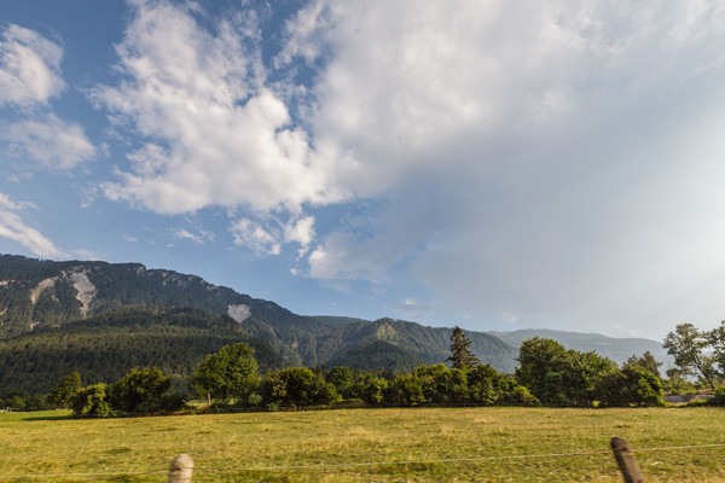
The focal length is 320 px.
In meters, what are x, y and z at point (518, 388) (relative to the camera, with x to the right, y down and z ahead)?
(33.17, 31.12, 66.88)

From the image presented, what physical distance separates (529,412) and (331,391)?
1626 inches

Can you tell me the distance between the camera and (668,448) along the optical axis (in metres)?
15.2

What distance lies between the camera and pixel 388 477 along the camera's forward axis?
12828 mm

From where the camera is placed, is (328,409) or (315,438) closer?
(315,438)

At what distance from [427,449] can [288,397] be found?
2437 inches

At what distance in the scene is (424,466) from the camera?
1428 cm

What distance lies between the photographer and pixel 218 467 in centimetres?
1545

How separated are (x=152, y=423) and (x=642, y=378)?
266 feet

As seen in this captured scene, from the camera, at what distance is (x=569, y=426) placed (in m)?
27.0

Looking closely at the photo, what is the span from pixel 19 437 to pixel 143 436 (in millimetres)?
12065

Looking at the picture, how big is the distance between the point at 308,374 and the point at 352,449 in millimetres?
56398

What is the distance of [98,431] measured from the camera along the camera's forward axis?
115ft

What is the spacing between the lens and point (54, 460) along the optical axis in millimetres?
17656

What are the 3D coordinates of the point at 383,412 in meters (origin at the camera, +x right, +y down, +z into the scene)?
(3.88, 31.35, 57.84)

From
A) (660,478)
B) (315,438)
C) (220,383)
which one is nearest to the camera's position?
(660,478)

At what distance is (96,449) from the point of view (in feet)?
70.0

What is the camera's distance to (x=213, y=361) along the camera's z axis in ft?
243

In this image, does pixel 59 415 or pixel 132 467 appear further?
pixel 59 415

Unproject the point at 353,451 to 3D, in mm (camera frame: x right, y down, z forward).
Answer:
(-543, 12553, 18891)

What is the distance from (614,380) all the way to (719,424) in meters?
42.4

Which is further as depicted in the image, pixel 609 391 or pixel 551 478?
pixel 609 391

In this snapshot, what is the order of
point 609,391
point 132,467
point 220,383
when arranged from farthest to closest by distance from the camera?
point 220,383 > point 609,391 > point 132,467
